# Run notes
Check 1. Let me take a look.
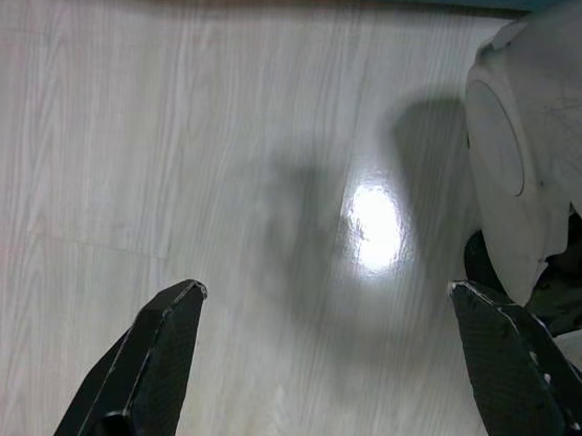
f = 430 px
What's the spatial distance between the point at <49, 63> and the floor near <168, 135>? Approx. 17.7cm
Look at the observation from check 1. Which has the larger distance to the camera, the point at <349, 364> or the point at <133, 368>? The point at <349, 364>
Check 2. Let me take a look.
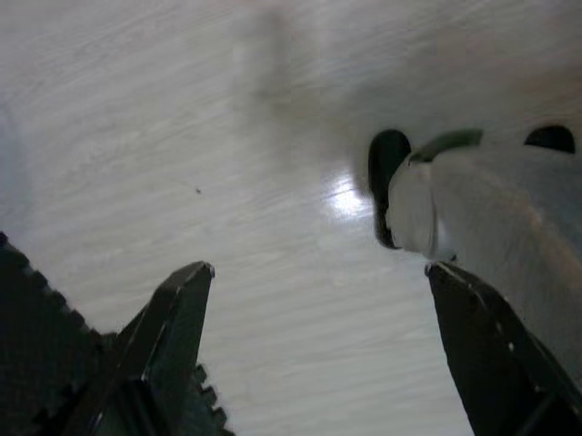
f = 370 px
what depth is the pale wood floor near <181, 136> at Approx. 60.7cm
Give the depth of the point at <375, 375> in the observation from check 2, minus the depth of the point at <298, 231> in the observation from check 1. 21.8cm
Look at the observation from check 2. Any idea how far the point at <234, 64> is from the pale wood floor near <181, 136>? Approx. 14.3cm
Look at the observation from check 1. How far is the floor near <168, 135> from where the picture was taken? Approx. 49.9cm
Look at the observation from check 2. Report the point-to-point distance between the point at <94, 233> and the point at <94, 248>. Approx. 2.9cm
